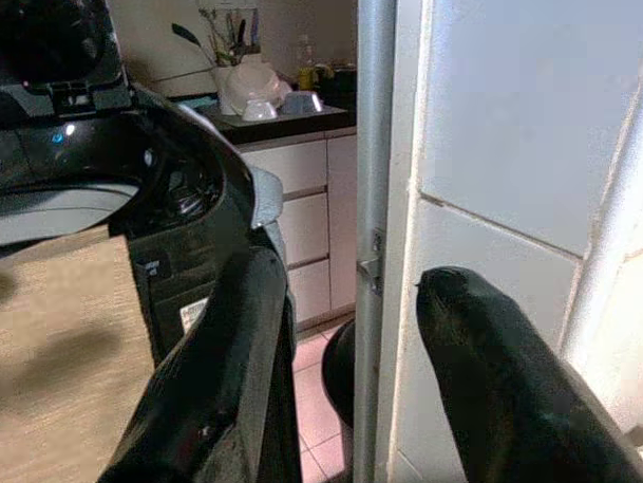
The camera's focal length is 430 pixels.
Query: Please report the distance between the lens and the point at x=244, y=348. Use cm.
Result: around 6.6 centimetres
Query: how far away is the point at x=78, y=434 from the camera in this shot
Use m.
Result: around 0.297 metres
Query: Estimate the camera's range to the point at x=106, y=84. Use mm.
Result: around 520 millimetres
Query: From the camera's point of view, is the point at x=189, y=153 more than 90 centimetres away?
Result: nope
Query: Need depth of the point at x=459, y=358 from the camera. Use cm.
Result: around 7.8 centimetres
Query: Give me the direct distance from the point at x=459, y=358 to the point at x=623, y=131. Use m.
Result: around 0.151 metres
